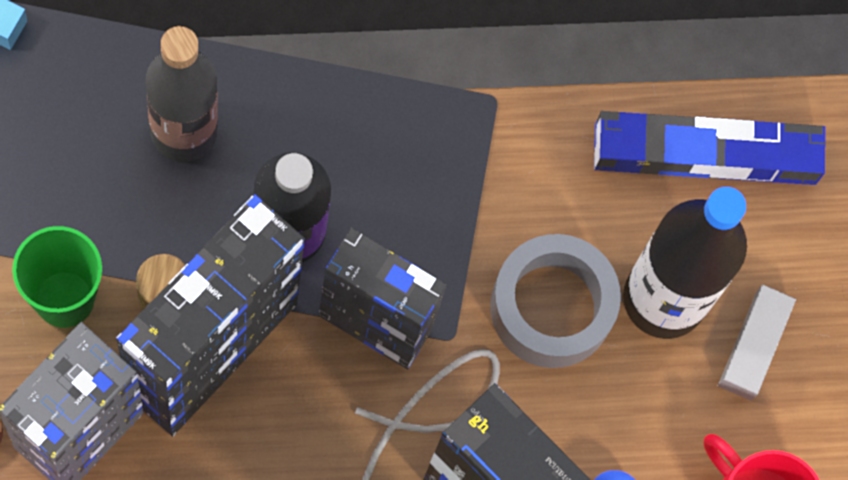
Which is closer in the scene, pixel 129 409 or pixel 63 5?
pixel 129 409

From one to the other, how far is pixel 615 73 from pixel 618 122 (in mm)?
863

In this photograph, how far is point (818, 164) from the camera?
7.706 feet

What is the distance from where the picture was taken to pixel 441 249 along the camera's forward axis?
234.1 centimetres

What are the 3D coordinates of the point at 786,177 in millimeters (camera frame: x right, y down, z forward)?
(325, -56, 2366)

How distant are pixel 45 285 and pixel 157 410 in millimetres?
172

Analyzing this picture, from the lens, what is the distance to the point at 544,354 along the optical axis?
2.277 m

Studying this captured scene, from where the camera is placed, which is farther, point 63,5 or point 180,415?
point 63,5

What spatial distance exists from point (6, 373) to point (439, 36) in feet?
3.449

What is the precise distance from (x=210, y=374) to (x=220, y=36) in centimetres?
103.6

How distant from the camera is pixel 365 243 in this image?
7.096ft

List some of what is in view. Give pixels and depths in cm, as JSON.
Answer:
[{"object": "mug", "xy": [756, 463], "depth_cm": 227.9}]

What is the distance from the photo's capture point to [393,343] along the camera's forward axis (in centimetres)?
225.3

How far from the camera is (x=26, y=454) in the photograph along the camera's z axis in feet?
7.319

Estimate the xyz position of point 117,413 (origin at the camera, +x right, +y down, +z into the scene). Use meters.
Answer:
(-0.254, 0.144, 2.183)

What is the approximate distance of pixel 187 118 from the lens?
2224 mm

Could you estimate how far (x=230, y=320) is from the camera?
6.875 feet

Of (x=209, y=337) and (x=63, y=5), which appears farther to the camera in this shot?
(x=63, y=5)
